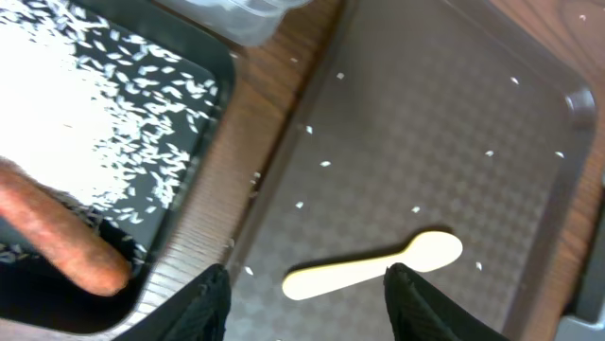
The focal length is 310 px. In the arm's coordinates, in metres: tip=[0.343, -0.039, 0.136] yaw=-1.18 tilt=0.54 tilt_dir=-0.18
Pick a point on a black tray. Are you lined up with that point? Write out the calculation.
Black tray: pixel (446, 112)
Spot straight below the gripper: (243, 213)
Offset right in the picture ≈ 0.183 m
Offset up in the picture ≈ 0.088 m
Picture right, in the arm's axes = (cos(yaw), sin(yaw)) = (cos(-1.18), sin(-1.18)) = (0.381, -0.925)
Picture up, in the arm's axes = (-sin(yaw), cos(yaw)) = (0.925, 0.381)
Move = offset right × picture right + offset up × picture up = 0.183 × (0.381, -0.925) + 0.088 × (0.925, 0.381) = (0.151, -0.136) m
New position = tip + move = (0.343, -0.039) + (0.151, -0.136) = (0.494, -0.175) m
Distance to move = √(0.151² + (-0.136)²) = 0.203 m
Lined up (within 0.02 m)? 0.203 ≥ 0.02, so no
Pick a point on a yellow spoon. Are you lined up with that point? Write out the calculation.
Yellow spoon: pixel (433, 250)
Spot straight below the gripper: (243, 213)
Offset right in the picture ≈ 0.165 m
Offset up in the picture ≈ -0.037 m
Picture right, in the arm's axes = (cos(yaw), sin(yaw)) = (cos(-1.18), sin(-1.18)) = (0.381, -0.925)
Picture up, in the arm's axes = (-sin(yaw), cos(yaw)) = (0.925, 0.381)
Move = offset right × picture right + offset up × picture up = 0.165 × (0.381, -0.925) + (-0.037) × (0.925, 0.381) = (0.029, -0.167) m
New position = tip + move = (0.343, -0.039) + (0.029, -0.167) = (0.372, -0.206) m
Distance to move = √(0.029² + (-0.167)²) = 0.169 m
Lined up (within 0.02 m)? 0.169 ≥ 0.02, so no
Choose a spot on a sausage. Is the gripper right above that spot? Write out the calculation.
Sausage: pixel (74, 249)
Spot straight below the gripper: (243, 213)
Offset right in the picture ≈ -0.101 m
Offset up in the picture ≈ -0.015 m
Picture right, in the arm's axes = (cos(yaw), sin(yaw)) = (cos(-1.18), sin(-1.18)) = (0.381, -0.925)
Picture up, in the arm's axes = (-sin(yaw), cos(yaw)) = (0.925, 0.381)
Move = offset right × picture right + offset up × picture up = -0.101 × (0.381, -0.925) + (-0.015) × (0.925, 0.381) = (-0.052, 0.088) m
New position = tip + move = (0.343, -0.039) + (-0.052, 0.088) = (0.291, 0.049) m
Distance to move = √((-0.052)² + 0.088²) = 0.102 m
Lined up (within 0.02 m)? 0.102 ≥ 0.02, so no
